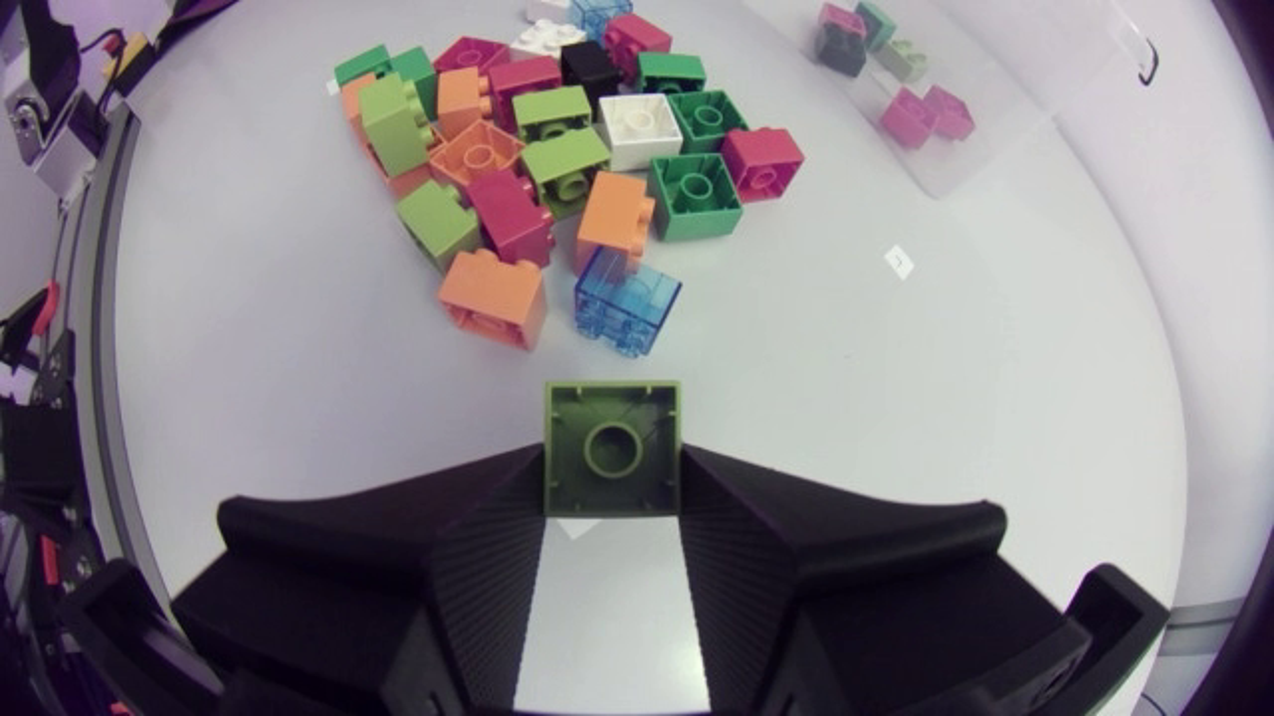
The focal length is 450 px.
Is the translucent blue brick at (x=626, y=299) narrow enough for the jaws at an opening of 0.06 m? Format: JSON
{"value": true}
what sideways direction should the lime green brick at (x=440, y=221) move in to be centred in the image horizontally? Format: JSON
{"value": "right"}
